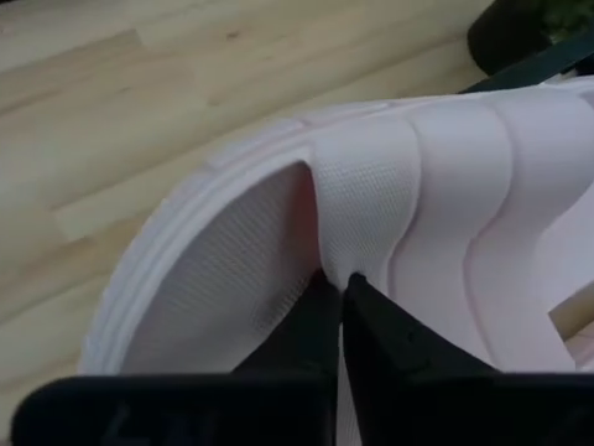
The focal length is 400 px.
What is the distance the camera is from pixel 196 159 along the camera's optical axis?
0.279m

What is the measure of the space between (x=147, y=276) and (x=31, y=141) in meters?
0.221

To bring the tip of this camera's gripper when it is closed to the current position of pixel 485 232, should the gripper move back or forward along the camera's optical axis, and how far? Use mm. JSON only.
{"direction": "forward", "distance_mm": 20}

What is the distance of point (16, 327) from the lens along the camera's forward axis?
235mm

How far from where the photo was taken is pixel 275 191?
93 millimetres

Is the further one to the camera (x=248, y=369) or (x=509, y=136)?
(x=509, y=136)

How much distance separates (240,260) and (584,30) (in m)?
0.301

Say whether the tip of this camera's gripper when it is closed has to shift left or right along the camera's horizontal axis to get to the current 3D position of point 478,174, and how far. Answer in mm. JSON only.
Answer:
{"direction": "right", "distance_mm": 39}

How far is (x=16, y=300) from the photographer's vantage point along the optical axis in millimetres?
237

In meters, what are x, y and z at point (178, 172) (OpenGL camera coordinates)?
(-0.080, 0.034, -0.274)

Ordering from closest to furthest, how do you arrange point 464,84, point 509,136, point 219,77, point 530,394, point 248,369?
1. point 530,394
2. point 248,369
3. point 509,136
4. point 219,77
5. point 464,84

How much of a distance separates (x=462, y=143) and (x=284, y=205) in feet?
0.173

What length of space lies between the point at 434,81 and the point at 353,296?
12.49 inches

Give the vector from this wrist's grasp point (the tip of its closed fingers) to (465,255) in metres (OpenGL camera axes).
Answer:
(0.045, 0.009, -0.023)

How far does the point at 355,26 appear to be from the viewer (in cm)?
33.1

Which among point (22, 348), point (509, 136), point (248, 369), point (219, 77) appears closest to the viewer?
point (248, 369)

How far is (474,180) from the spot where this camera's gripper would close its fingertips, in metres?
0.050

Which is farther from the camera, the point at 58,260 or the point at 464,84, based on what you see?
the point at 464,84

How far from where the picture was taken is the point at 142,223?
0.263 meters

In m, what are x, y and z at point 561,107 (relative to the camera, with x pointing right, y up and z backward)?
(0.082, 0.036, -0.123)

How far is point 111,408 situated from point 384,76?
1.122 ft

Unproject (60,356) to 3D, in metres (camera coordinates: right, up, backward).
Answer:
(-0.143, -0.080, -0.240)

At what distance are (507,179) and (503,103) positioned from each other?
2.5cm

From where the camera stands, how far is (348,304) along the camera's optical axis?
3.40 inches

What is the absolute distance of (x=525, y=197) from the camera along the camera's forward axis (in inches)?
4.86

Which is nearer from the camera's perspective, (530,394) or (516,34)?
(530,394)

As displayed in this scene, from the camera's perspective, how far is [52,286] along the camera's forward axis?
0.797 ft
